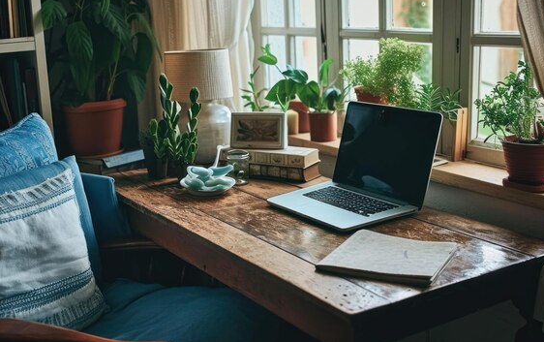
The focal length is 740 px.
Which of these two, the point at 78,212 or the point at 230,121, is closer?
the point at 78,212

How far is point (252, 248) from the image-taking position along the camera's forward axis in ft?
5.88

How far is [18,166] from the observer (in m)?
2.06

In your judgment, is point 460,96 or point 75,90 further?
point 75,90

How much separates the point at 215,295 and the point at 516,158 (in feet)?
2.92

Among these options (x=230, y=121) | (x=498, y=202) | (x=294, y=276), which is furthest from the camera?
(x=230, y=121)

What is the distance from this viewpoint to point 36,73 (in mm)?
2590

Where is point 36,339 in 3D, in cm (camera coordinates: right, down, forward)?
(-50, 35, 156)

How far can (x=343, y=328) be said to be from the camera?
1.47 metres

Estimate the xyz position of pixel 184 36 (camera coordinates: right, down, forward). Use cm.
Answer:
(-34, -52, 284)

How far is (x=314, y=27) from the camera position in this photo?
2.84 meters

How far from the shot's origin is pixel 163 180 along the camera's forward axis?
251 cm

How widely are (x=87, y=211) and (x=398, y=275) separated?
1.03 m

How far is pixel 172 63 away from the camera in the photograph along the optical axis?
2555 mm

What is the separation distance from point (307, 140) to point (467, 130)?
0.64m

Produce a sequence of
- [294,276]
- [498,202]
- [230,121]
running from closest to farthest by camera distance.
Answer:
[294,276], [498,202], [230,121]

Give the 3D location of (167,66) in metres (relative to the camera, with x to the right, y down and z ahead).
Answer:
(-0.36, -0.36, 2.58)

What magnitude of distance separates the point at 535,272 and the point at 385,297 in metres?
0.44

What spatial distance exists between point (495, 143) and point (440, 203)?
0.24 m

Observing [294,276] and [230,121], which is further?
[230,121]

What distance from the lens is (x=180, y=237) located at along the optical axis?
2076 mm

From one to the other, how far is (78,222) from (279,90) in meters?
0.93

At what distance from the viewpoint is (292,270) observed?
164cm
